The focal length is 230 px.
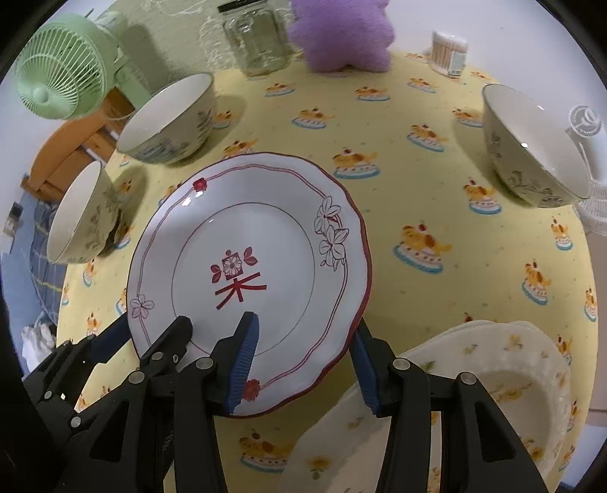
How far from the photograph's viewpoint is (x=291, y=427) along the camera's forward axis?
4.86 inches

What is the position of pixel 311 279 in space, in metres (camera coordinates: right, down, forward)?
(0.006, 0.011, 0.135)

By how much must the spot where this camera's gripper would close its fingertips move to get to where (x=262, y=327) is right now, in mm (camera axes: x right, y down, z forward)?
(-25, 5, 8)

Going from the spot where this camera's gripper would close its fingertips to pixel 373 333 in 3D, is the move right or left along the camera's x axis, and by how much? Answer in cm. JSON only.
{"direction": "right", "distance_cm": 4.4}

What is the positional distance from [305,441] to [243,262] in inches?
4.62

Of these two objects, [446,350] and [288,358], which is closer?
[446,350]

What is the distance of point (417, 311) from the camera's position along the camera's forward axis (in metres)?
0.13

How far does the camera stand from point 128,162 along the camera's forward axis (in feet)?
0.86

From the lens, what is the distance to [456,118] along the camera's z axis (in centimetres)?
17.9

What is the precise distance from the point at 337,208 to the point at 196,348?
12.9 cm

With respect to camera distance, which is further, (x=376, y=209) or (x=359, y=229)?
(x=376, y=209)

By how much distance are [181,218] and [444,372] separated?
199mm

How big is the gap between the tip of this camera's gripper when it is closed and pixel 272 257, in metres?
0.05

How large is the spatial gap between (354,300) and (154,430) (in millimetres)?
100

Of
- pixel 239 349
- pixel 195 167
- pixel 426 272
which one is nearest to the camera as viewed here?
pixel 239 349

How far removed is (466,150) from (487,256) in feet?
0.35

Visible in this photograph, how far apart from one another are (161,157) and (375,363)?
0.23 meters

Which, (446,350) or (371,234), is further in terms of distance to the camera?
(371,234)

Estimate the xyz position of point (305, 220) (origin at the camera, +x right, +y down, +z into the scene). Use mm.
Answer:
(2, -25, 143)

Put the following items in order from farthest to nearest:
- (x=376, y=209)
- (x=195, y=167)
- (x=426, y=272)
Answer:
1. (x=195, y=167)
2. (x=376, y=209)
3. (x=426, y=272)

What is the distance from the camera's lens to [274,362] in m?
0.12

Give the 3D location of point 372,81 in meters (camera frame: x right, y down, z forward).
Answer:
(0.088, -0.220, 0.217)

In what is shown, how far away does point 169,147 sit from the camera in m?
0.17

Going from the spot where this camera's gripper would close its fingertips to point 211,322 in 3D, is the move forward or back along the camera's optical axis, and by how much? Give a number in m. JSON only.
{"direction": "forward", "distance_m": 0.019}

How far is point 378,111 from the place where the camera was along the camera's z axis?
19.6 cm

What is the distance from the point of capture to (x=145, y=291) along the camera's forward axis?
14.9 centimetres

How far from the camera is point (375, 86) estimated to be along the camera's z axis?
8.36 inches
